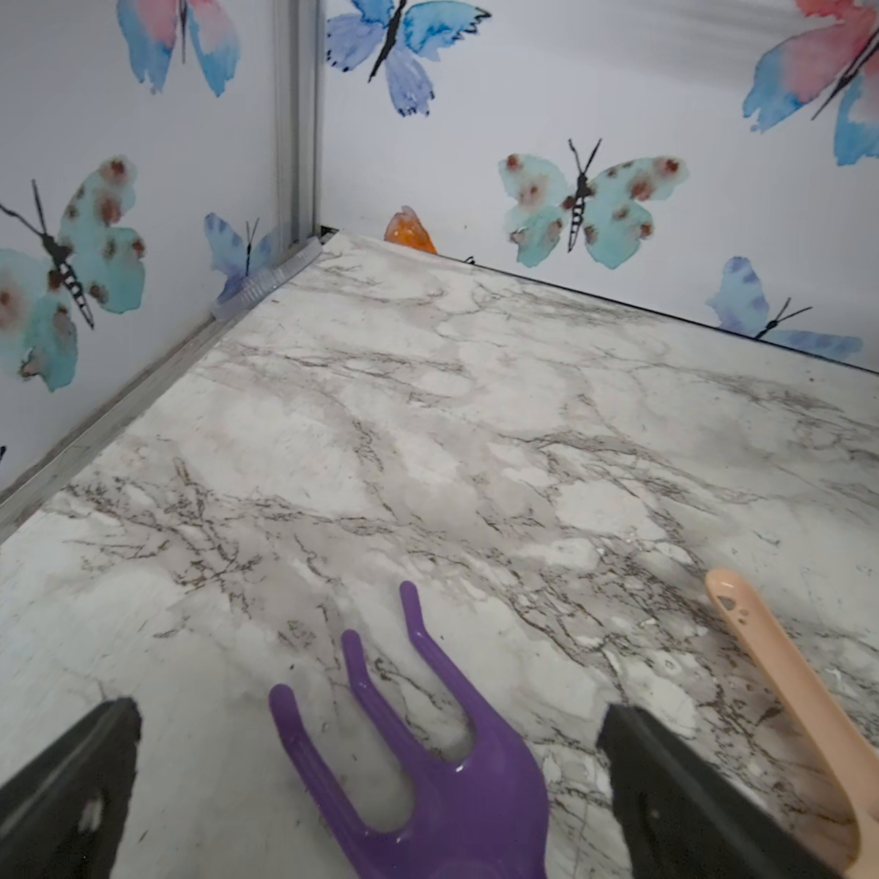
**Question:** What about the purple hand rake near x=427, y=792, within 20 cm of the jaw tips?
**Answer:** yes

